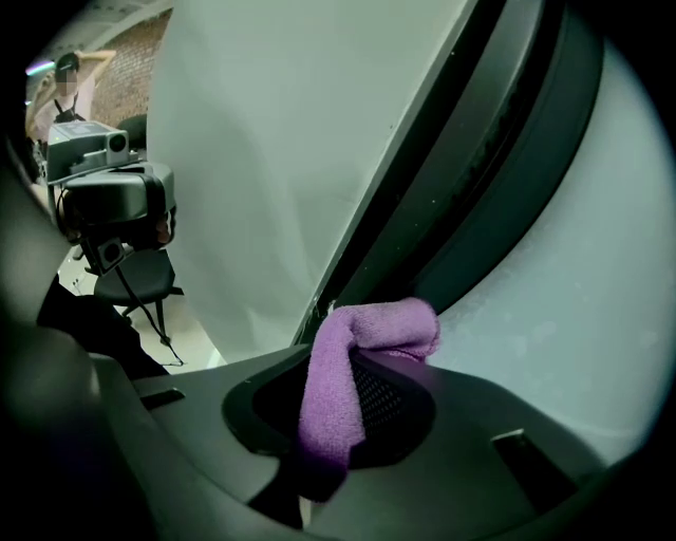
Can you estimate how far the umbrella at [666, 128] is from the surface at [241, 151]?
I can't find the umbrella in this picture.

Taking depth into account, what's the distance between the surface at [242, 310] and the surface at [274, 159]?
Around 29.2 cm.

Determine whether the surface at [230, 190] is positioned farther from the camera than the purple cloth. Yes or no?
yes

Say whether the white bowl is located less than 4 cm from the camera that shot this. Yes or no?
I don't see the white bowl anywhere in the frame.

